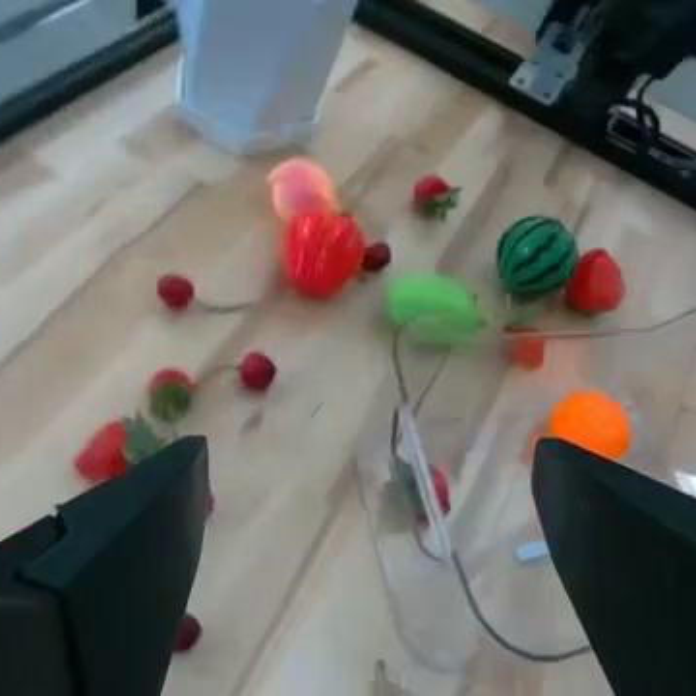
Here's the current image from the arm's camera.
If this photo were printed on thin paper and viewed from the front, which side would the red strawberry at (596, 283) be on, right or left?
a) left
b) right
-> b)
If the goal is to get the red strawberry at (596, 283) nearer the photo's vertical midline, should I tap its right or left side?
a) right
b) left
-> a)
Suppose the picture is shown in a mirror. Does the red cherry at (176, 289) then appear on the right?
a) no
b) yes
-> b)
